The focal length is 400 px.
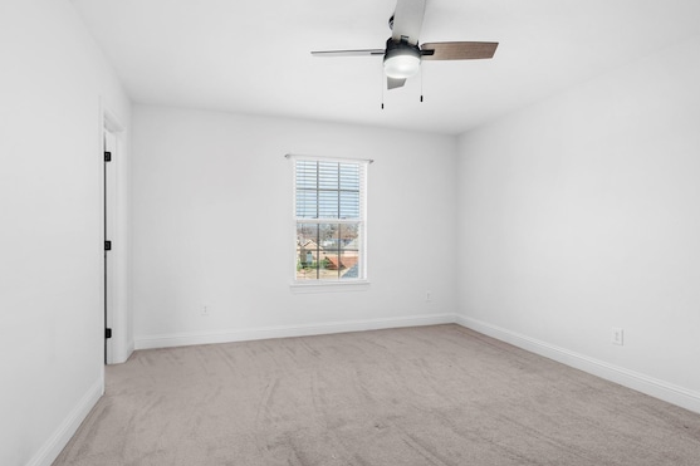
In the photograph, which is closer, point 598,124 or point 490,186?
point 598,124

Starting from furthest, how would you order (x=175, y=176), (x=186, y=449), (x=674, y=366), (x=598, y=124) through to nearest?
1. (x=175, y=176)
2. (x=598, y=124)
3. (x=674, y=366)
4. (x=186, y=449)

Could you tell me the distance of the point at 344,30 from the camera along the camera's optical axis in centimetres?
278

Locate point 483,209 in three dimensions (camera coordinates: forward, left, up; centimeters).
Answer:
(511, -166, 30)

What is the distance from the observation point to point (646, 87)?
3246mm

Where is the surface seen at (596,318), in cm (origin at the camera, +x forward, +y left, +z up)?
(360, -216, -75)

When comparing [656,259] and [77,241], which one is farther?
[656,259]

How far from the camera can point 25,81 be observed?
6.03 ft

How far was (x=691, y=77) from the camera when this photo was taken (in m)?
2.96

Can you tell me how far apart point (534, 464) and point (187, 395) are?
2.37 meters

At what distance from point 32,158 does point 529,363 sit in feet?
13.5

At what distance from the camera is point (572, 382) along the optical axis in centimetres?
338

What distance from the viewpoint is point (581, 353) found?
12.3 feet

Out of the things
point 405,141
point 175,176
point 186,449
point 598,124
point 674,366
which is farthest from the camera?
point 405,141

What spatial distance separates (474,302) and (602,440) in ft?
9.38

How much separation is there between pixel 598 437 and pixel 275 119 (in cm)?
419

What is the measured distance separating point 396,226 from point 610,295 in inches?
99.1

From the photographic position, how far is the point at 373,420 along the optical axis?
262cm

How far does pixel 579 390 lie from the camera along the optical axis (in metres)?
3.22

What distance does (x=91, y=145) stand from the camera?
268 centimetres

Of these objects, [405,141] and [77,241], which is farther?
[405,141]

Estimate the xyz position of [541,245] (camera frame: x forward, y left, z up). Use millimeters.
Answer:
(4230, -1969, -133)

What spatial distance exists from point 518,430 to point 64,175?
3.09 metres
